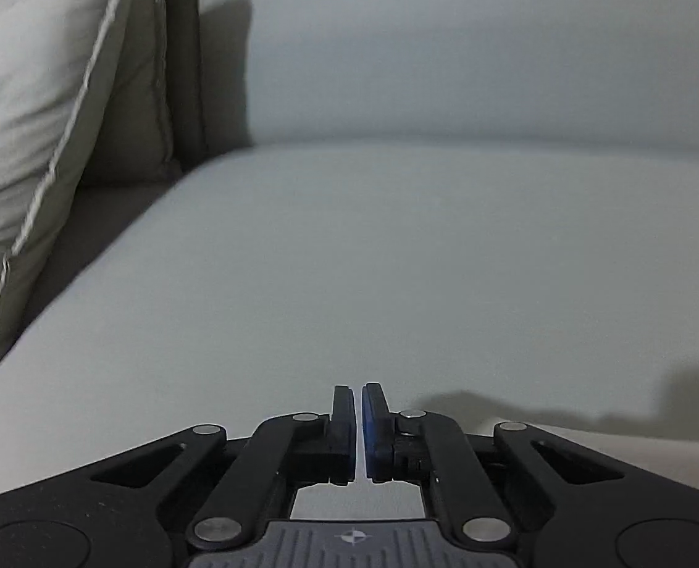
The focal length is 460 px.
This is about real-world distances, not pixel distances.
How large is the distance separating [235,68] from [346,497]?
1.550 feet

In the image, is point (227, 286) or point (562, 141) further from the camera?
point (562, 141)

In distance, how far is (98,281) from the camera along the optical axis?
343 mm

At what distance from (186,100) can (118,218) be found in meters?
0.189

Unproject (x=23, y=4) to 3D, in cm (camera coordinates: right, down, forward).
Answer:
(-40.9, -34.8, 38.1)

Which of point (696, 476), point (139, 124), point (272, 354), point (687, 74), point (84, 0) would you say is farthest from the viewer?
point (139, 124)

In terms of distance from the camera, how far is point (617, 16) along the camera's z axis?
290mm

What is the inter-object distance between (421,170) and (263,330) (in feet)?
0.569

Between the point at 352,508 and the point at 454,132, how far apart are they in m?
0.341

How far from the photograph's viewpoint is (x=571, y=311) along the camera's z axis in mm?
208

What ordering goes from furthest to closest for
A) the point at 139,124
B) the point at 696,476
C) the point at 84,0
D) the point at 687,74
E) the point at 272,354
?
the point at 139,124 → the point at 84,0 → the point at 687,74 → the point at 272,354 → the point at 696,476

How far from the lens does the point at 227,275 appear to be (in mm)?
299

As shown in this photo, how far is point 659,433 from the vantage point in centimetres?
14.9

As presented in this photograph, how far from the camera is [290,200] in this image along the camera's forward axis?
1.154ft

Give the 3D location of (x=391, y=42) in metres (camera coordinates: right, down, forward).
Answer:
(0.039, -0.228, 0.389)

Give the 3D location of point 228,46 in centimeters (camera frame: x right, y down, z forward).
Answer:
(-14.2, -27.5, 46.8)

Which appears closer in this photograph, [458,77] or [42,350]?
[42,350]

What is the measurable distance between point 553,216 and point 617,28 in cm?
20.4

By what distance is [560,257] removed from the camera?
236mm

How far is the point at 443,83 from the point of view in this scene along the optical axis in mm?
384

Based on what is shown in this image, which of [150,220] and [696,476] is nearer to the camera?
[696,476]

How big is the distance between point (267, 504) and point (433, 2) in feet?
1.388

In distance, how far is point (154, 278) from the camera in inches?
12.65
